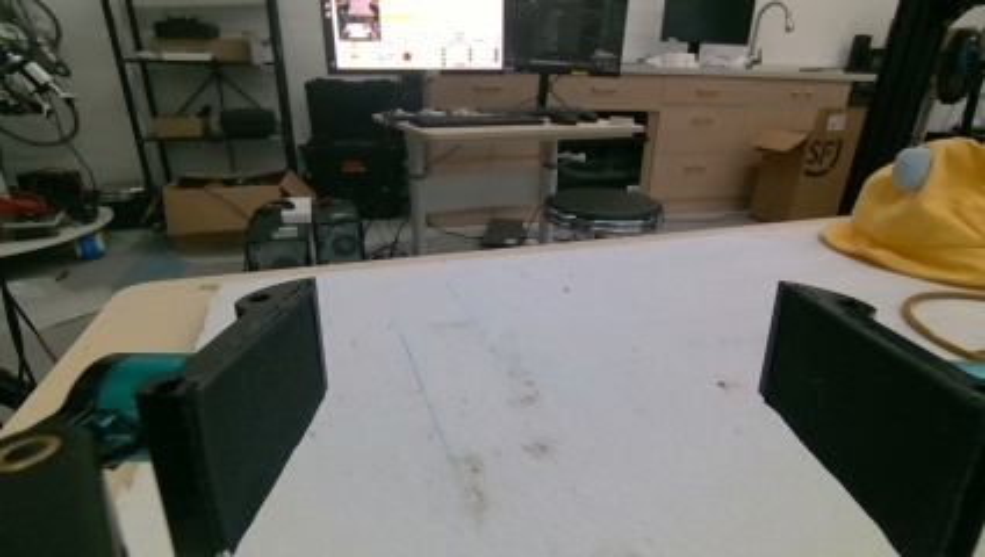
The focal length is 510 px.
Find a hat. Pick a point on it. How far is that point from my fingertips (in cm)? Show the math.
Where the fingertips would meet: pixel (535, 312), depth ≈ 11.4 cm
Hat: pixel (911, 230), depth ≈ 48.6 cm
Ahead = object depth - fingertip depth = 48.6 - 11.4 = 37.2 cm
Right of the fingertips ≈ 39.7 cm
Down from the fingertips ≈ -5.4 cm
Distance = √(ahead² + right² + down²) = √(37.2² + 39.7² + (-5.4)²) = 54.7 cm
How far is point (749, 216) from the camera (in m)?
3.104
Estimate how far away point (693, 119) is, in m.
2.883
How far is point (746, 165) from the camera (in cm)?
306.6
